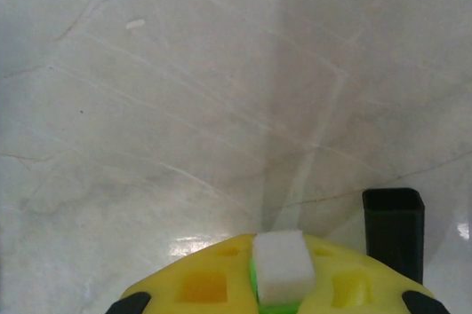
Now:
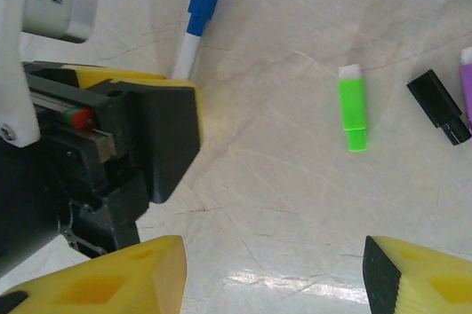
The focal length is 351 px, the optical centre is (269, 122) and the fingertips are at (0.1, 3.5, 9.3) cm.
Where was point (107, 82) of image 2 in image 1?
out of view
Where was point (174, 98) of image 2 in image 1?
out of view
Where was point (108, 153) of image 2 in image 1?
out of view
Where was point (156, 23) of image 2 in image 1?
out of view
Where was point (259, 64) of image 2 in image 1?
[103, 187]
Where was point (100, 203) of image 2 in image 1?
out of view
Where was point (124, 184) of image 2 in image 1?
out of view
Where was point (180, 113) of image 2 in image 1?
out of view
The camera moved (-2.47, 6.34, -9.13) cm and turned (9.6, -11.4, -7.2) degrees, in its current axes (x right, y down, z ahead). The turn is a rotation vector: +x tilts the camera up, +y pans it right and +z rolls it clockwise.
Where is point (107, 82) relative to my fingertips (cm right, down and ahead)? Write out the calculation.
Match in image 1: out of view, so can't triangulate
Estimated depth ≈ 15.1 cm
Right of the camera ≈ -7.1 cm
Down from the camera ≈ -1.8 cm
From the fingertips = (right, down, depth) - fingertips = (-7.1, -1.8, 15.1) - (0.1, 3.5, 9.3) = (-7.2, -5.3, 5.8) cm
Would closing now pinch that exact spot? no
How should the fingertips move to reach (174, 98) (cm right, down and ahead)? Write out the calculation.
Match in image 1: out of view, so can't triangulate
Estimated depth ≈ 15.6 cm
Right of the camera = (x - centre x) · depth / focal length = (174 - 269) · 15.6 / 351 = -4.2 cm
Down from the camera = (y - centre y) · depth / focal length = (98 - 122) · 15.6 / 351 = -1.1 cm
From the fingertips = (right, down, depth) - fingertips = (-4.2, -1.1, 15.6) - (0.1, 3.5, 9.3) = (-4.3, -4.6, 6.3) cm
Would closing now pinch that exact spot? no
